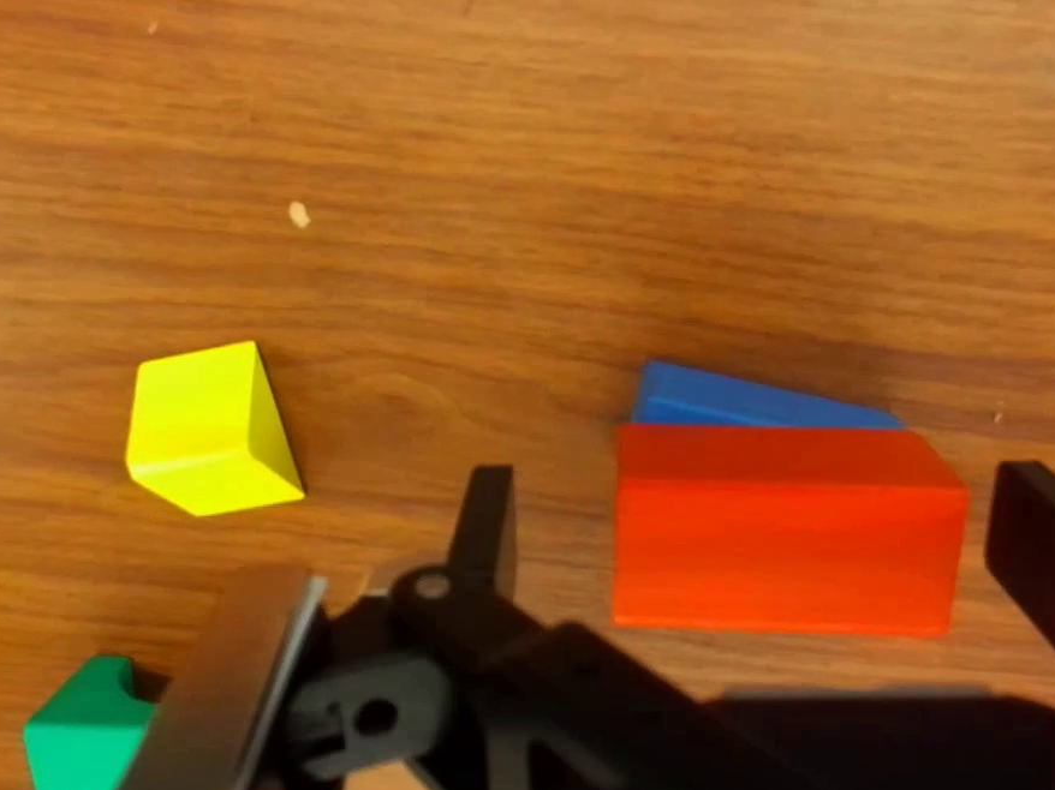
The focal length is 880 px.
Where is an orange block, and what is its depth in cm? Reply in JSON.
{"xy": [787, 527], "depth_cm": 15.4}
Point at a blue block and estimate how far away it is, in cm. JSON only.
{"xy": [686, 395], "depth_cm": 19.5}
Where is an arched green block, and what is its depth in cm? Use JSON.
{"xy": [83, 734], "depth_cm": 20.7}
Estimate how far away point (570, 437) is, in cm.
21.6
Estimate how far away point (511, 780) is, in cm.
9.7
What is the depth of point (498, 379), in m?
0.213
